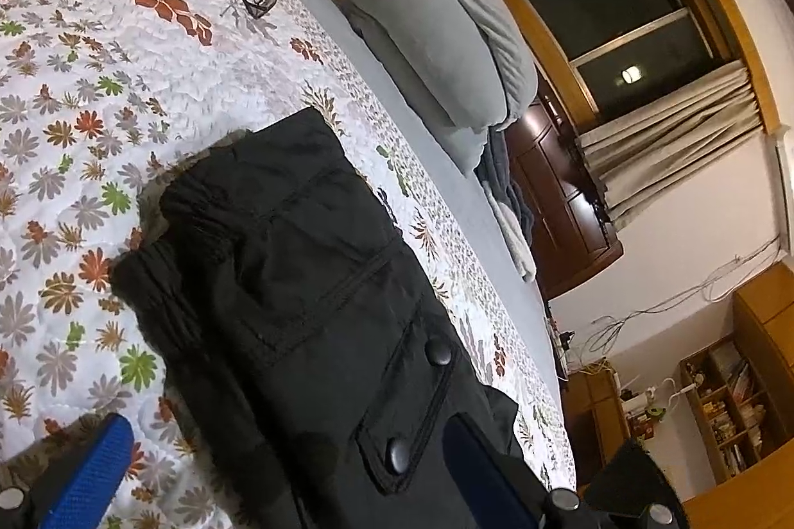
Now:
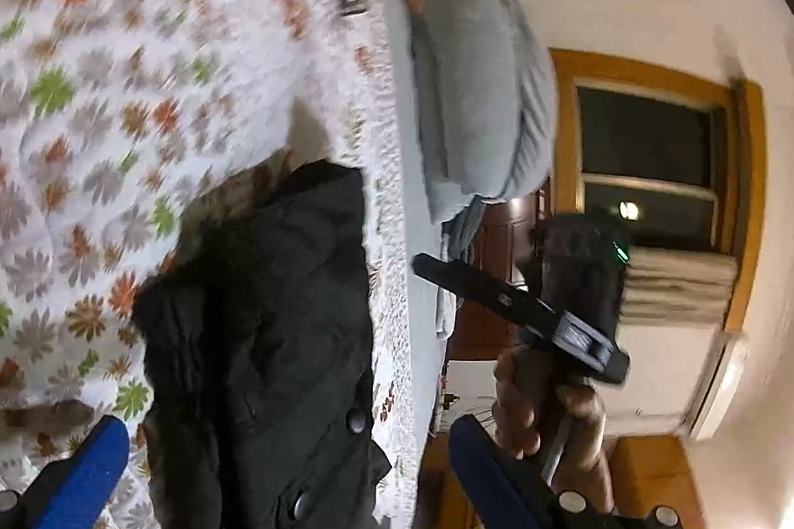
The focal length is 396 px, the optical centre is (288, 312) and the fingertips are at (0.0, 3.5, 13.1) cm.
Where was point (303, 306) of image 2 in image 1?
[287, 227]
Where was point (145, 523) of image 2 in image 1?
[206, 513]
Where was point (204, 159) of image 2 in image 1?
[144, 148]
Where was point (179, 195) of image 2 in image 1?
[127, 179]
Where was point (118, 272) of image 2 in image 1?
[82, 249]
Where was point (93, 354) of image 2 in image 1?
[77, 327]
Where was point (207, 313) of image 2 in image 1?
[180, 261]
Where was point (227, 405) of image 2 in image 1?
[226, 336]
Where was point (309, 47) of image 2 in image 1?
[228, 49]
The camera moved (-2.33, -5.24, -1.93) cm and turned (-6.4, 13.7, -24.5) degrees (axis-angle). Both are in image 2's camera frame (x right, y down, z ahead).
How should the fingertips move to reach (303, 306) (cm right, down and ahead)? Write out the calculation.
Match in image 1: (287, 227)
Lens distortion: small
With the camera's turn undone = (287, 227) rotated by (6.4, -13.7, 24.5) degrees = (239, 166)
Disparity in y = 166 - 306 = -140 px
Pixels from centre = 166 - 312 = -146 px
Depth = (focal length * move down - pixels from centre * move ahead) / disparity = (396 * (-5.24) - (-146) * (-1.93)) / (-140) = (-2075.04 - 281.78) / (-140) = -2356.82 / (-140) = 16.8 cm
Right of the camera = (x - centre x) * depth / focal length = (303 - 288) * 16.8 / 396 = 0.6 cm
Down from the camera = (y - centre y) * depth / focal length = (306 - 312) * 16.8 / 396 = -0.3 cm
From the fingertips = (right, down, depth) - fingertips = (0.6, -0.3, 16.8) - (0.0, 3.5, 13.1) = (0.6, -3.8, 3.7) cm
Between the fingers? no
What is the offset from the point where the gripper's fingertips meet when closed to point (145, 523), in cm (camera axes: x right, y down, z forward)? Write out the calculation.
Match in image 1: (206, 513)
Lens distortion: too large to triangulate
Estimated depth: about 13.6 cm
Right of the camera: about -5.8 cm
Down from the camera: about 8.5 cm
From the fingertips = (right, down, depth) - fingertips = (-5.8, 8.5, 13.6) - (0.0, 3.5, 13.1) = (-5.8, 5.0, 0.5) cm
Between the fingers? no
